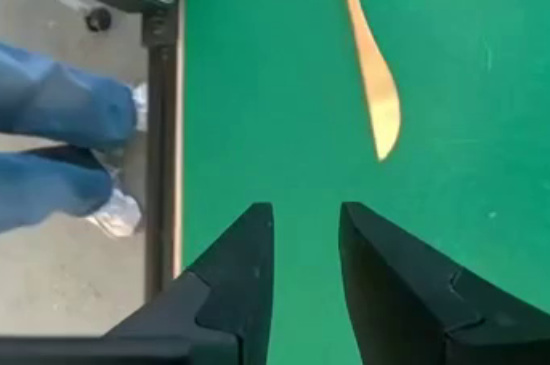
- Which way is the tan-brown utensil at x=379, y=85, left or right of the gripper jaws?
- Right, I think.
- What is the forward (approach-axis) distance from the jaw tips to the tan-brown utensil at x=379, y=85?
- Estimated 15.6 centimeters.
